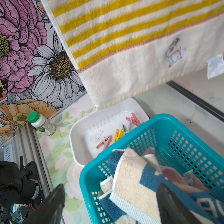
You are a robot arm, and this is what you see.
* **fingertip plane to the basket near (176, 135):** 18.7 cm.
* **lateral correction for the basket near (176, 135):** 15.5 cm right.
